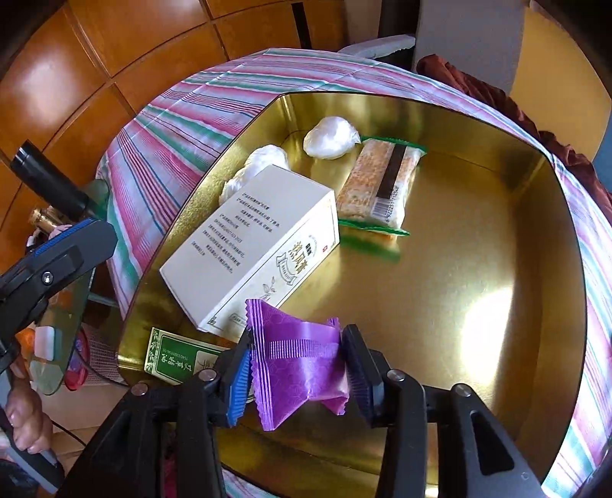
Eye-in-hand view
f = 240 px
Operator: depth of the point at (474, 302)
In cm, please. Just the number.
Robot: 13
Operator: Is the point at (309, 234) located more distant from the camera compared to the point at (416, 205)? Reply YES or NO.
Robot: NO.
Operator: Estimate the distance from the camera to the point at (222, 290). In cm, please. Just the number.
Robot: 10
